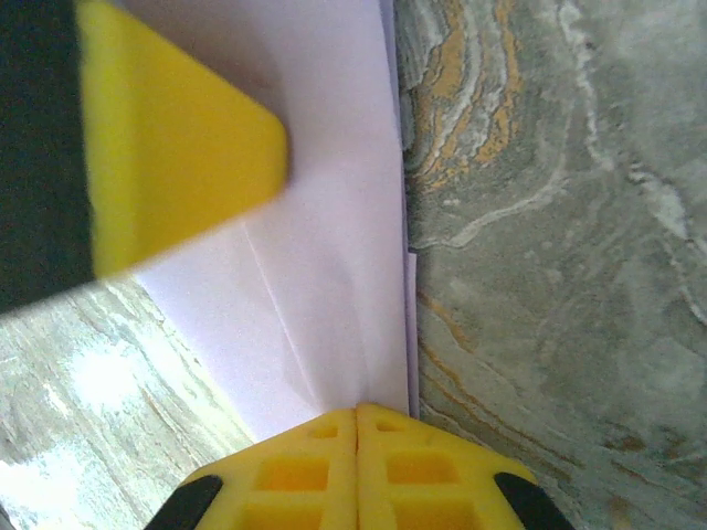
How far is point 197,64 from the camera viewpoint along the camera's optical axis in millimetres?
61

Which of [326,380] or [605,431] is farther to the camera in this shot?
[326,380]

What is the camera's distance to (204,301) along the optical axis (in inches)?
4.38

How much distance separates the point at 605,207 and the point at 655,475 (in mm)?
43

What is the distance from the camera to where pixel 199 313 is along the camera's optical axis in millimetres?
114

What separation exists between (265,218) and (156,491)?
0.122 metres

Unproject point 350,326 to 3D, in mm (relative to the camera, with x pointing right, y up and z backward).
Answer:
(-1, -12, -87)

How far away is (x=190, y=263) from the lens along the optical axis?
110 millimetres

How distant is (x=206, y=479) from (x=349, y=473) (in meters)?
0.021

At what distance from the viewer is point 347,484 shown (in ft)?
0.202

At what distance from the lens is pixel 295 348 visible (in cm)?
9.8

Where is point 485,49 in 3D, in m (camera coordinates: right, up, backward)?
(0.019, 0.032, -0.063)

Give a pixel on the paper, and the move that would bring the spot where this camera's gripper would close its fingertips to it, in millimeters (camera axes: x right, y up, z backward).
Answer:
[333,276], offset (-5, 33, 8)

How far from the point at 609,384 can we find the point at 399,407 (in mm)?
38

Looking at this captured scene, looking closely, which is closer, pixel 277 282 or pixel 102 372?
pixel 277 282

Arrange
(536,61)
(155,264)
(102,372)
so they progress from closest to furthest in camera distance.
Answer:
(536,61) < (155,264) < (102,372)

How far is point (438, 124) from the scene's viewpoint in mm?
70

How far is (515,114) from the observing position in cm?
6.3
